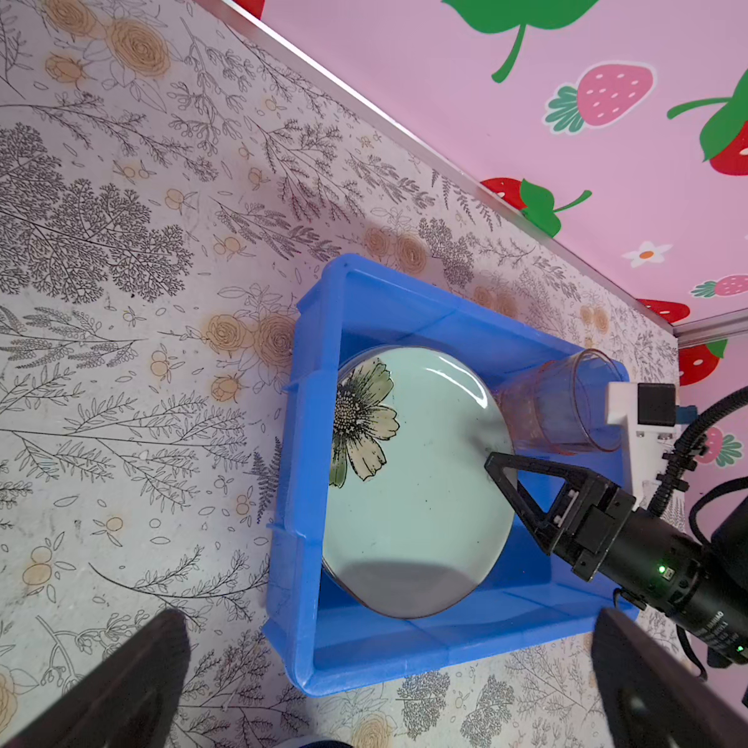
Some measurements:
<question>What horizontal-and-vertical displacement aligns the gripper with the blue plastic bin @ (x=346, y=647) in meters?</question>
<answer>left: 0.027 m / down: 0.162 m</answer>
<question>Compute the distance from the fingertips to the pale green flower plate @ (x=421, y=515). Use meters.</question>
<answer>0.270 m</answer>
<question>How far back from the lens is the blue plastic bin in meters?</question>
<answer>0.262 m</answer>
